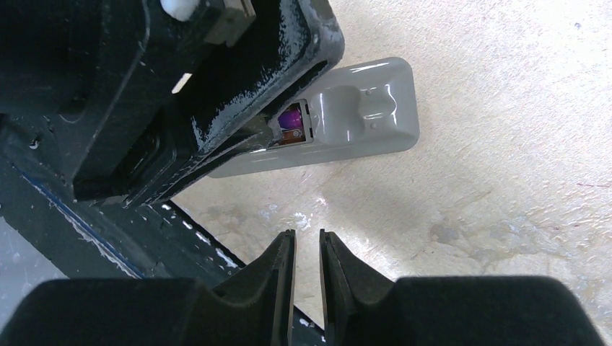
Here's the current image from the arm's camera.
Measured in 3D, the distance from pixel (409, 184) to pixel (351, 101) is 6 centimetres.
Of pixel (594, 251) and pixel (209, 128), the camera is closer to pixel (209, 128).
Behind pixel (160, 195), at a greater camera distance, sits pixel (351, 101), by 4 centimetres.
